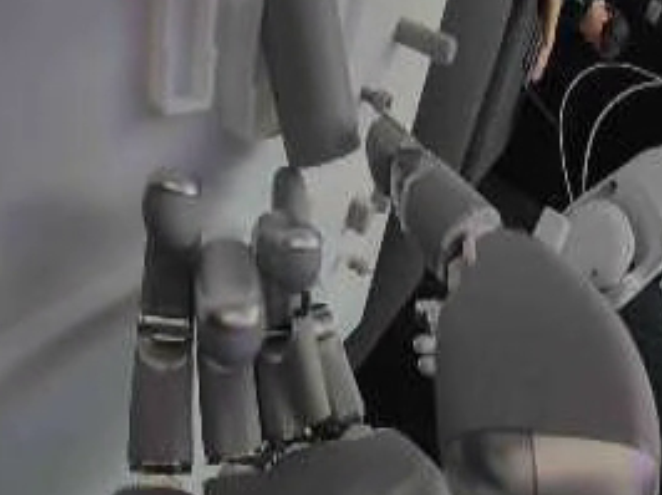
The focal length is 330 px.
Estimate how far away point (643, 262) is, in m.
0.32
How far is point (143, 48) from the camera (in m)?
0.09
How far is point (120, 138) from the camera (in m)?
0.09
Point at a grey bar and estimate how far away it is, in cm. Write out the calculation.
Location: (312, 68)
Edge pixels: (270, 77), (346, 62)
Apparent size = sqrt((346 - 270)^2 + (77 - 62)^2) = 77 px
True size ≈ 2.8 cm
Depth = focal length * true size / apparent size = 330 * 2.8 / 77 = 12.0 cm
